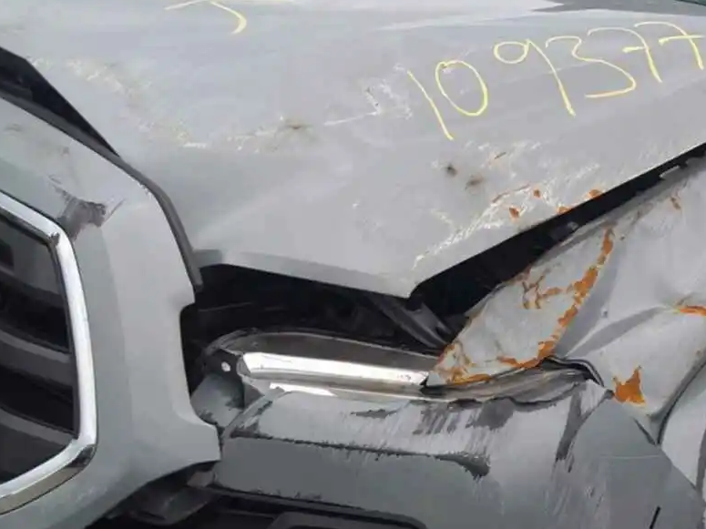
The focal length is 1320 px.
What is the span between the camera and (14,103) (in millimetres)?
1917

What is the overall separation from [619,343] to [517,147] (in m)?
0.33

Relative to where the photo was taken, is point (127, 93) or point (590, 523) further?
point (127, 93)

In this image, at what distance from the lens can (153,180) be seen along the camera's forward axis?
1.73 metres

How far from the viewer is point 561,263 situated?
1.75 m

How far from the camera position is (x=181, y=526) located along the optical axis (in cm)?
167

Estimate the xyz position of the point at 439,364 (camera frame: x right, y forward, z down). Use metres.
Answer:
(0.11, 1.65, 0.13)

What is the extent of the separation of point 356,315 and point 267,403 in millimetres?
227

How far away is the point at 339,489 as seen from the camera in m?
1.55

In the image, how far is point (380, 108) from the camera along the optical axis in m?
1.86

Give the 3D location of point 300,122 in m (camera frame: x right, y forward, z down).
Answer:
(-0.07, 1.82, -0.19)

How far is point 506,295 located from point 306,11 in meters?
0.69

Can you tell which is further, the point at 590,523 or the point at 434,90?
the point at 434,90

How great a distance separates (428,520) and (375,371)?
23 centimetres

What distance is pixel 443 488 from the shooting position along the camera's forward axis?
4.95ft

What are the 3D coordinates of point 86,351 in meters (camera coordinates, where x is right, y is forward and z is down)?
(-0.31, 1.62, 0.10)

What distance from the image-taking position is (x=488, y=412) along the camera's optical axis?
155 cm

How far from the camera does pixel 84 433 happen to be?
162cm

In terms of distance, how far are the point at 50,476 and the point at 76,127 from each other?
485 mm

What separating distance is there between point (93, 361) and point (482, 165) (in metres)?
0.57
